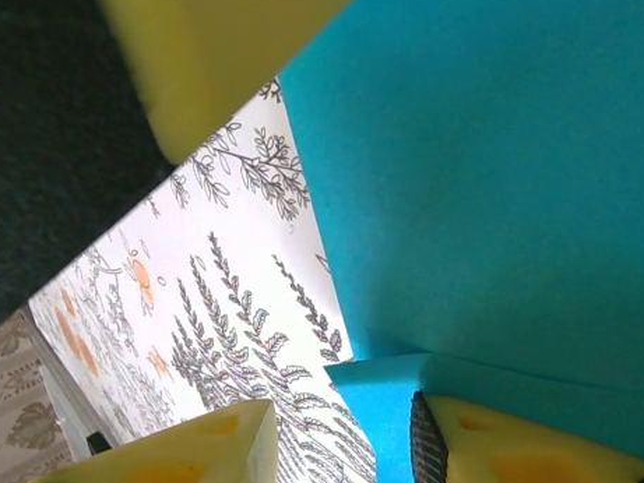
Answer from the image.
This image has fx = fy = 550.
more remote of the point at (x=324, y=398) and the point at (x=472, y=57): the point at (x=324, y=398)
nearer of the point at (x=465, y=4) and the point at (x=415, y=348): the point at (x=465, y=4)
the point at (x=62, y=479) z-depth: 6.7 cm
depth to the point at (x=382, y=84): 7.4 cm
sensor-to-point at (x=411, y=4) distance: 6.6 cm
